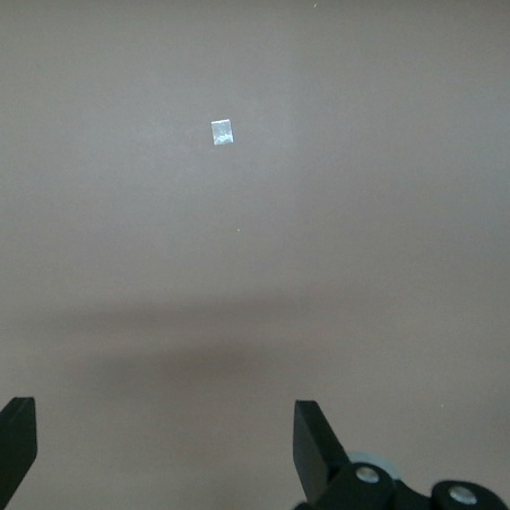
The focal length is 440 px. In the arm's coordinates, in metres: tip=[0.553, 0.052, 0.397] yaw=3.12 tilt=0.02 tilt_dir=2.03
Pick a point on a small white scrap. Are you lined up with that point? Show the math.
Small white scrap: pixel (221, 128)
Spot straight below the gripper: (183, 260)
Error right in the image ≈ 0.049 m
Error up in the image ≈ 0.166 m
Image right, in the arm's axes = (cos(yaw), sin(yaw)) = (cos(3.12), sin(3.12)) = (-1.000, 0.022)
Image up, in the arm's axes = (-sin(yaw), cos(yaw)) = (-0.022, -1.000)
Move = error right × image right + error up × image up = 0.049 × (-1.000, 0.022) + 0.166 × (-0.022, -1.000) = (-0.053, -0.165) m
Goal = tip + move = (0.553, 0.052) + (-0.053, -0.165) = (0.500, -0.113) m
Distance to move = √((-0.053)² + (-0.165)²) = 0.173 m
Lined up (within 0.02 m)? 0.173 ≥ 0.02, so no
